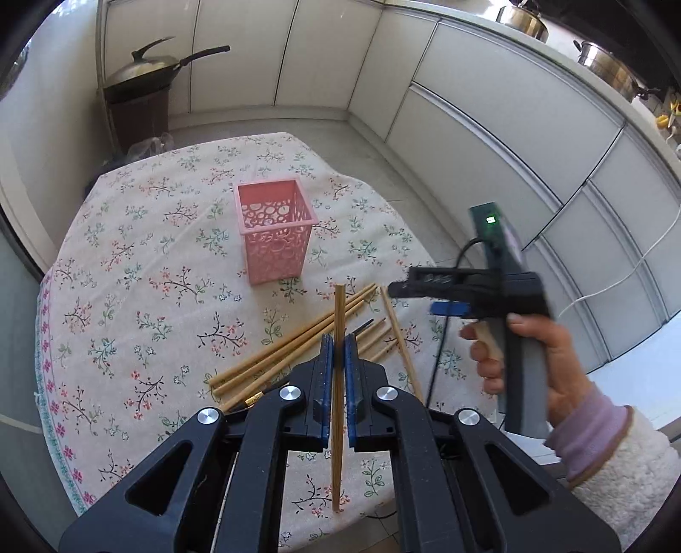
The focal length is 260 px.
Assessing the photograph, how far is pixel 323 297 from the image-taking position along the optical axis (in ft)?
1.058

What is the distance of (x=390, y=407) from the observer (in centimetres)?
7.0

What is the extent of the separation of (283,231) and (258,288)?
3.82 inches

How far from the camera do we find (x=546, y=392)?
0.142m

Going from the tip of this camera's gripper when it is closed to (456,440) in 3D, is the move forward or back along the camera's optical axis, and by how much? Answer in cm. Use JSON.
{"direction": "back", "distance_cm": 7.3}

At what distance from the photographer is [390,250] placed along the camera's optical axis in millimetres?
402

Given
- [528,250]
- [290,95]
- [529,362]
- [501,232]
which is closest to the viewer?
[529,362]

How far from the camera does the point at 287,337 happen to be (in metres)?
0.279

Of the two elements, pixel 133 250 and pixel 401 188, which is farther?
pixel 401 188

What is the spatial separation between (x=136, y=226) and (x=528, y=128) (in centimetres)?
90.2

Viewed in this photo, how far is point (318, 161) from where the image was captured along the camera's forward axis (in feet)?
1.585

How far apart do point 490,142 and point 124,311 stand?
92.7cm

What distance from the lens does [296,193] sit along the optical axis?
278mm

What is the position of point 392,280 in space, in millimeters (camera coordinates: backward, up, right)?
(-369, -3, 74)

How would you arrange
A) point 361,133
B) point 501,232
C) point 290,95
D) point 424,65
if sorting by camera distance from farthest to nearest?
point 361,133 → point 290,95 → point 424,65 → point 501,232

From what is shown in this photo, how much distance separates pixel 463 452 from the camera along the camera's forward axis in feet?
0.171

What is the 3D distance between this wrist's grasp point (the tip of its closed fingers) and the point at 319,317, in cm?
17.5

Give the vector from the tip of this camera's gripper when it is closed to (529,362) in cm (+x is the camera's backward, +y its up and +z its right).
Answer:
(-3.1, -3.3, 15.1)

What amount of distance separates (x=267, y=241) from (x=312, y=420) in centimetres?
20.4

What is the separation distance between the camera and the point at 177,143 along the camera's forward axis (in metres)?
0.844

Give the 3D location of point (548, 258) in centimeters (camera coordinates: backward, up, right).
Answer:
(-55.2, 5.3, 57.1)

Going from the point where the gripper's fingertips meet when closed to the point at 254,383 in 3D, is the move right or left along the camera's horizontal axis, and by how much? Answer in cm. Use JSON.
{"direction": "left", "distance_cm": 8.7}

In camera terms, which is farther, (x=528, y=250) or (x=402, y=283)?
(x=528, y=250)

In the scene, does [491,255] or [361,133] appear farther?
[361,133]

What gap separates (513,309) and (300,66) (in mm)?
1266

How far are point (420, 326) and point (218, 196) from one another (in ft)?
1.163

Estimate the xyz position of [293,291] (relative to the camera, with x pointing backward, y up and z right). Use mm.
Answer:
(-318, -16, -57)
